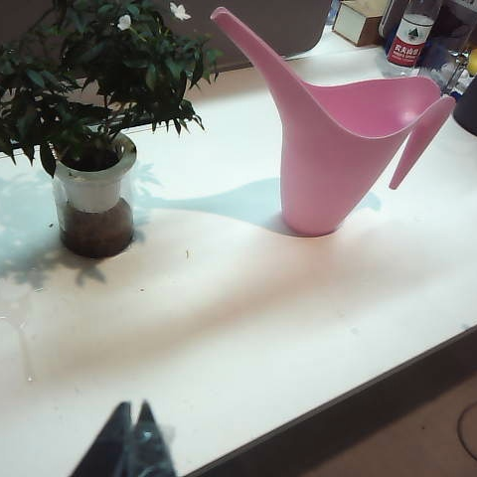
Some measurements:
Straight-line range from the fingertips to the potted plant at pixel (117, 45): 40.1 centimetres.
